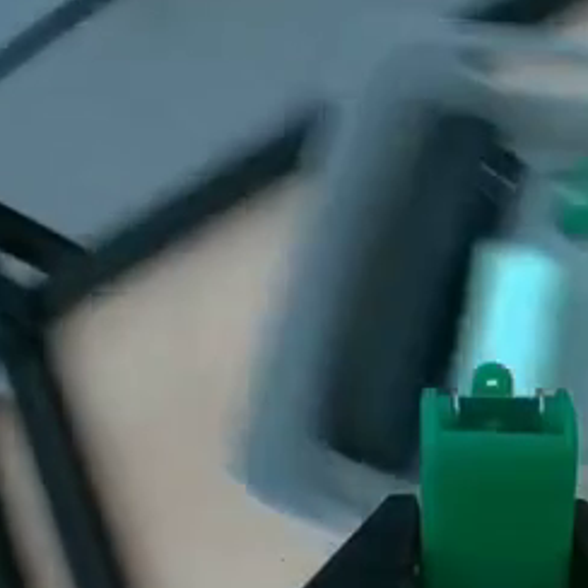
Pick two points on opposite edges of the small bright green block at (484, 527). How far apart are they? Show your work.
True size ≈ 1.7 cm
Edge pixels: (422, 526), (571, 530)
Size in the image = √((571 - 422)² + (530 - 526)²) = 149 px
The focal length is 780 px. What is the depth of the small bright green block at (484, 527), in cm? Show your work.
Depth = focal length · true size / size in the image = 780 · 1.7 / 149 = 8.9 cm
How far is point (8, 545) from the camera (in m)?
0.396
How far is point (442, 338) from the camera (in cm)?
30.9
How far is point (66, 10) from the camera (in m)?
1.541
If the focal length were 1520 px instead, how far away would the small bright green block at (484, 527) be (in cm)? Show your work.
Depth = focal length · true size / size in the image = 1520 · 1.7 / 149 = 17.3 cm
